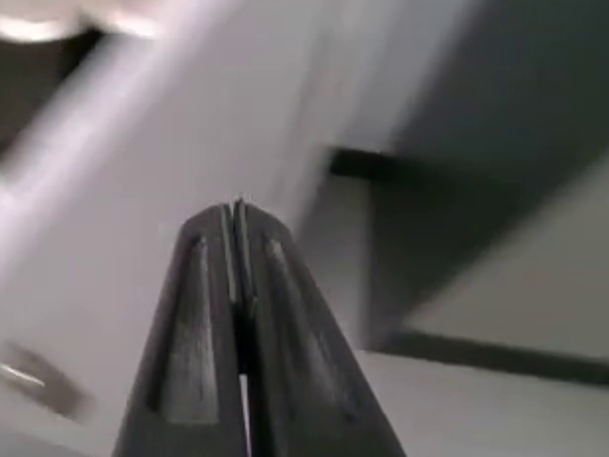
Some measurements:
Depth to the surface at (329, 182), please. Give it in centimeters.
about 107.5 cm
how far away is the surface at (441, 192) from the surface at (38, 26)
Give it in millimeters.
about 504 mm
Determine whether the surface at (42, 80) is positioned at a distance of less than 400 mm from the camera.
no
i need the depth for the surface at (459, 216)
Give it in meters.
about 0.720 m
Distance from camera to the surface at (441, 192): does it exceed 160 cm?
no
